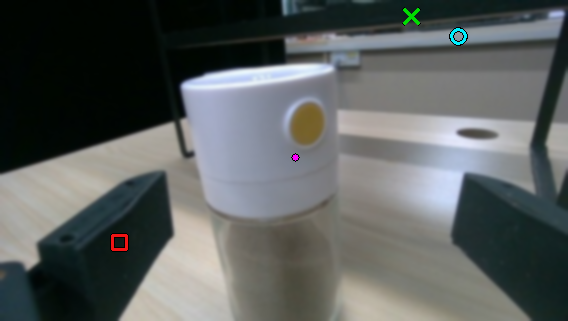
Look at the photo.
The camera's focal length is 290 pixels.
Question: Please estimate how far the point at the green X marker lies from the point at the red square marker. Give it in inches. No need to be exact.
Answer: As the crow flies, the point at the green X marker to the point at the red square marker is 9 inches.

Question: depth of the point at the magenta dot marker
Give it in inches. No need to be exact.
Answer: Measured from the camera, the point at the magenta dot marker is 4 inches away.

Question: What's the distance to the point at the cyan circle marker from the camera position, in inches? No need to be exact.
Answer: The z-distance from the camera to the point at the cyan circle marker is 54 inches.

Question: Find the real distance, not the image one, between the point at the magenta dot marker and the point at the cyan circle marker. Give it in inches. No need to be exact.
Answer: The 3D distance between the point at the magenta dot marker and the point at the cyan circle marker comes to 64 inches.

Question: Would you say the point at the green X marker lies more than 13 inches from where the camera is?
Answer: no

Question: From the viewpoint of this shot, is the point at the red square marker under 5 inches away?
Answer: yes

